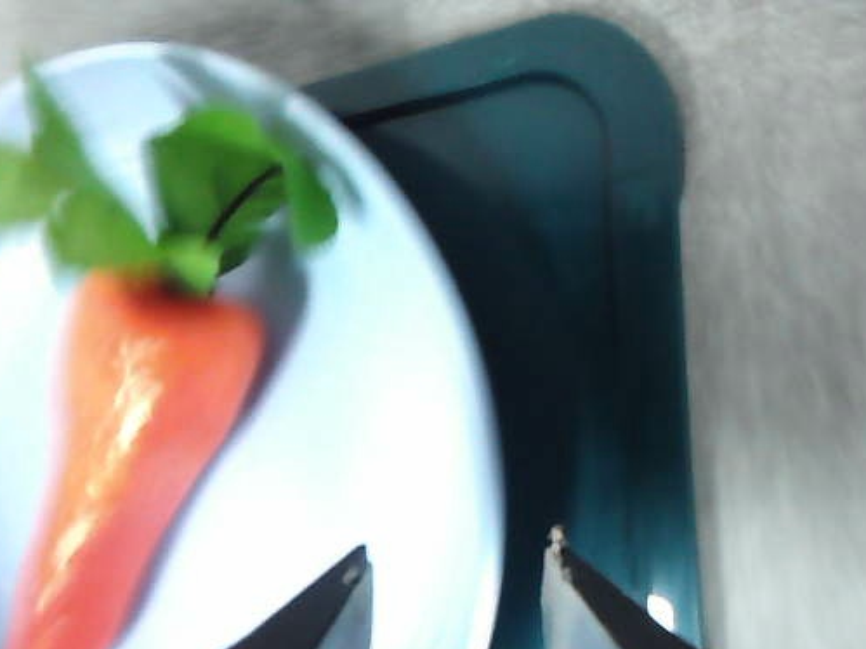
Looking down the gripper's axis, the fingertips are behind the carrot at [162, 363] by 2.1 in.
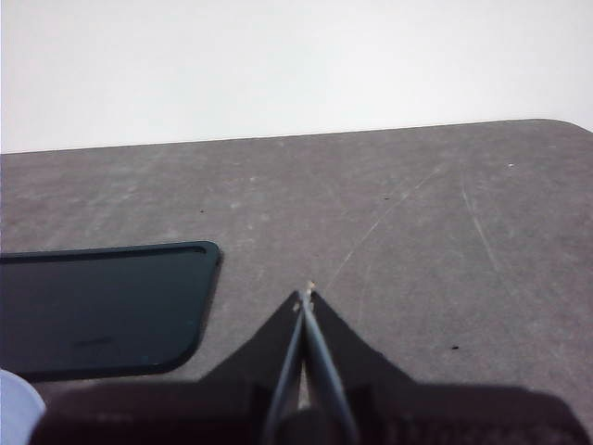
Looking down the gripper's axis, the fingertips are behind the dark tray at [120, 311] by 7.6 in.
